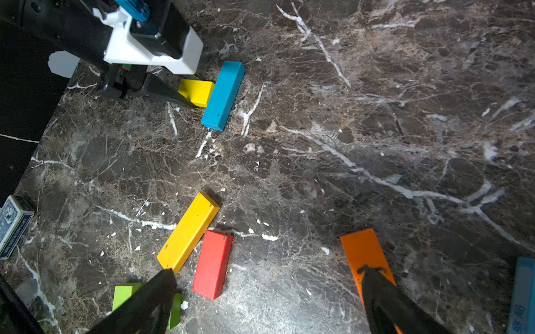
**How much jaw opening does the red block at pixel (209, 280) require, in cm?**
I'd say 3.2cm.

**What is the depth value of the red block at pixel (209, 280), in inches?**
It's about 7.8in away.

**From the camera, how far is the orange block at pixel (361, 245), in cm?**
It's roughly 16.2cm from the lens.

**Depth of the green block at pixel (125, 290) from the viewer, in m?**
That's 0.229m.

